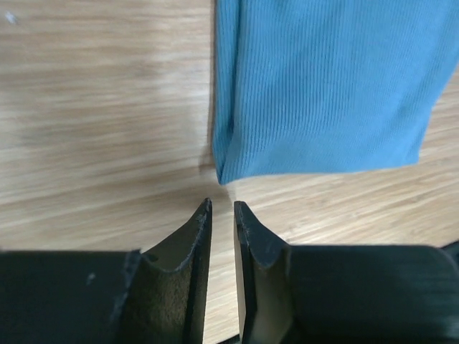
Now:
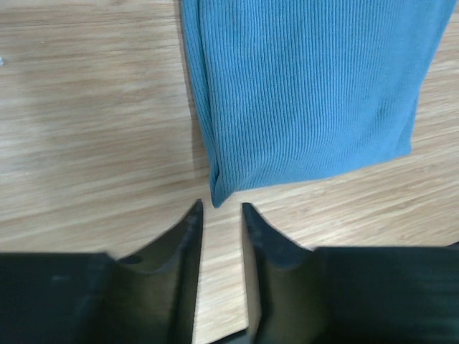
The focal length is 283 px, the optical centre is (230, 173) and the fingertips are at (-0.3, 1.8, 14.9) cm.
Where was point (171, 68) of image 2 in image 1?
[197, 40]
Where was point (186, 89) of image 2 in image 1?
[210, 65]
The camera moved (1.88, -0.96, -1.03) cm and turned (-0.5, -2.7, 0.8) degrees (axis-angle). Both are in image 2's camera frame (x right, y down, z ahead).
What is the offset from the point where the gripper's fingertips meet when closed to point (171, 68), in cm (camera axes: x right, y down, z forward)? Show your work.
In image 1: (197, 40)
Lens distortion: small
With the camera's turn undone = (197, 40) rotated by (0.5, 2.7, -0.8) degrees = (208, 38)
Disparity in x = 208 - 171 = 37 px
Pixels from centre = 208 - 230 = -22 px
Depth = (focal length * move right - pixels from centre * move ahead) / disparity = (283 * 1.88 - (-22) * (-1.03)) / 37 = (532.04 - 22.66) / 37 = 509.38 / 37 = 13.8 cm
Right of the camera = (x - centre x) * depth / focal length = (171 - 230) * 13.8 / 283 = -2.9 cm
Down from the camera = (y - centre y) * depth / focal length = (68 - 173) * 13.8 / 283 = -5.1 cm
From the fingertips = (right, down, depth) - fingertips = (-2.9, -5.1, 13.8) - (-0.3, 1.8, 14.9) = (-2.6, -6.9, -1.1) cm
Would the fingertips close on that exact spot? no
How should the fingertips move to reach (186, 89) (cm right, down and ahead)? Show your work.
In image 1: (210, 65)
Lens distortion: small
With the camera's turn undone = (210, 65) rotated by (0.5, 2.7, -0.8) degrees = (222, 63)
Disparity in x = 222 - 186 = 36 px
Pixels from centre = 222 - 230 = -8 px
Depth = (focal length * move right - pixels from centre * move ahead) / disparity = (283 * 1.88 - (-8) * (-1.03)) / 36 = (532.04 - 8.24) / 36 = 523.8 / 36 = 14.5 cm
Right of the camera = (x - centre x) * depth / focal length = (186 - 230) * 14.5 / 283 = -2.3 cm
Down from the camera = (y - centre y) * depth / focal length = (89 - 173) * 14.5 / 283 = -4.3 cm
From the fingertips = (right, down, depth) - fingertips = (-2.3, -4.3, 14.5) - (-0.3, 1.8, 14.9) = (-2.0, -6.1, -0.4) cm
Would the fingertips close on that exact spot? no
